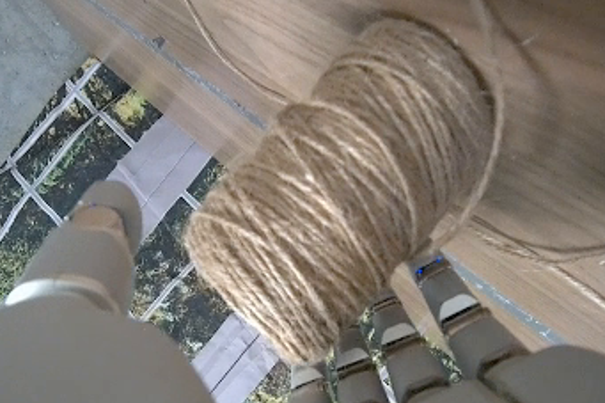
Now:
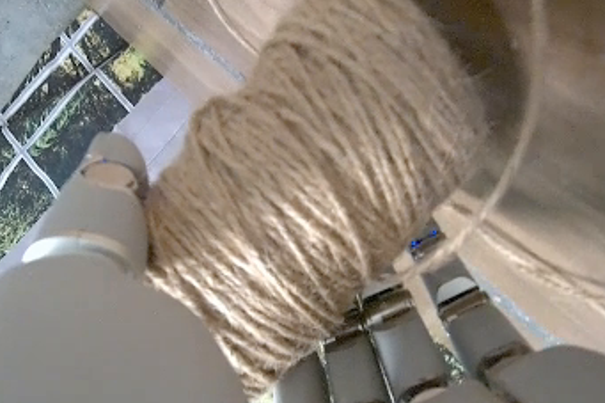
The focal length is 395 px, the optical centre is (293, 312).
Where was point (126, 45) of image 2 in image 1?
[128, 88]
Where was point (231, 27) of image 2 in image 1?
[225, 59]
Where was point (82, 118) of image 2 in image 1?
[87, 156]
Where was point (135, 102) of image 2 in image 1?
[137, 138]
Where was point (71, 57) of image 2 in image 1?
[76, 102]
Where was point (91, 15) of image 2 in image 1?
[94, 62]
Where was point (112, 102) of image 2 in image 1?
[115, 140]
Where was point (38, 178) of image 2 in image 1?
[45, 214]
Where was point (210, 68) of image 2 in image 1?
[208, 100]
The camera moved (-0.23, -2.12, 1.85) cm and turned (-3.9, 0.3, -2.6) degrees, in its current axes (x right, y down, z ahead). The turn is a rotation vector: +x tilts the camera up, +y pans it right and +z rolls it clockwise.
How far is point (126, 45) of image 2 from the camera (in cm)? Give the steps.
Same point in image 1: (128, 88)
Lens distortion: small, but non-square pixels can throw off triangulation
Estimated depth: about 74.7 cm
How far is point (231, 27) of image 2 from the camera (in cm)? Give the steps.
Same point in image 1: (225, 59)
Lens distortion: small, but non-square pixels can throw off triangulation
Estimated depth: about 25.7 cm
